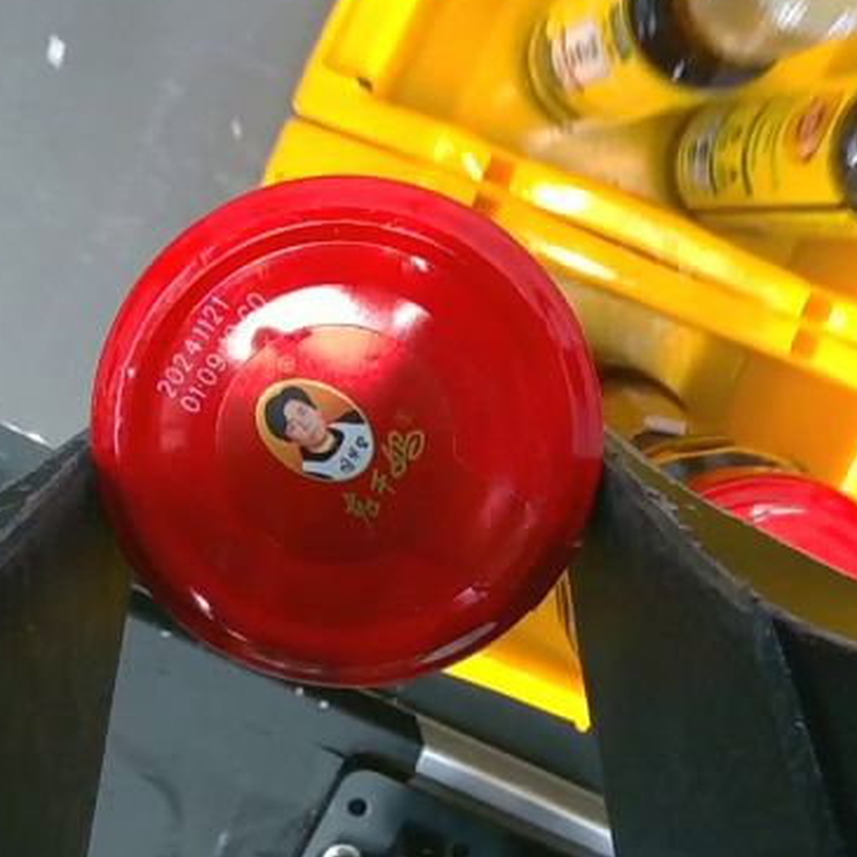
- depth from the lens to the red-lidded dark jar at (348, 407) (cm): 11.2
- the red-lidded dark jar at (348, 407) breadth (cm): 6.4
